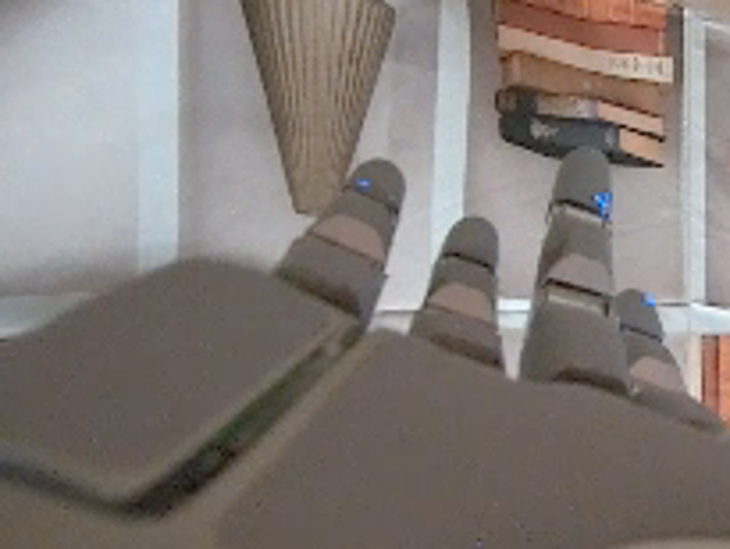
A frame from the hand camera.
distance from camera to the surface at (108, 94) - 47.5 centimeters.
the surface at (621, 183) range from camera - 49.5 centimeters.
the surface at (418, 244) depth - 48.9 centimeters.
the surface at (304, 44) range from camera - 47.5 centimeters.
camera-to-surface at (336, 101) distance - 48.1 centimeters.
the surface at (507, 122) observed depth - 47.8 centimeters.
